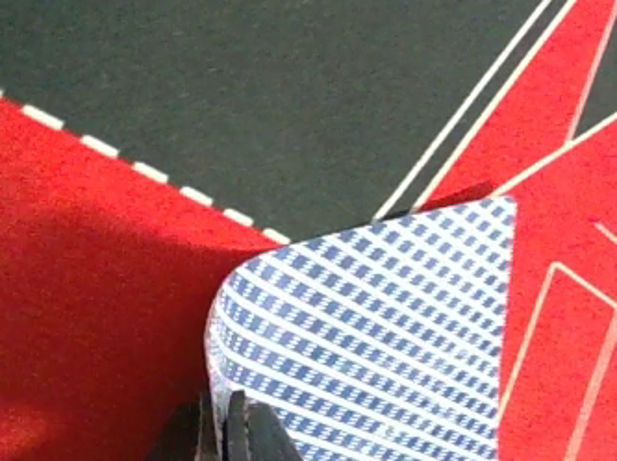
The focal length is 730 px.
Between the surface at (288, 37) and the surface at (445, 86), the distance is 0.035 m.
The image puts the surface at (58, 180) at a depth of 0.078 m.
From where the picture was taken, the surface at (288, 37) is about 0.096 m away.
Along the camera's viewing axis, the surface at (569, 43) is 0.144 m out.
The distance from the surface at (569, 43) to the surface at (2, 26) is 0.111 m.
The estimated distance from the surface at (58, 180) to the surface at (162, 371) is 0.029 m.
